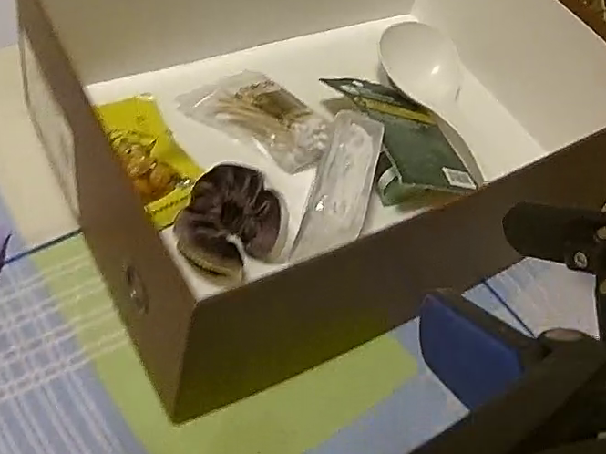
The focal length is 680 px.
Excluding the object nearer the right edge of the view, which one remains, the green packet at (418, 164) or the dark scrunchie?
the dark scrunchie
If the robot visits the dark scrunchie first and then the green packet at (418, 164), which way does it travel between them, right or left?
right
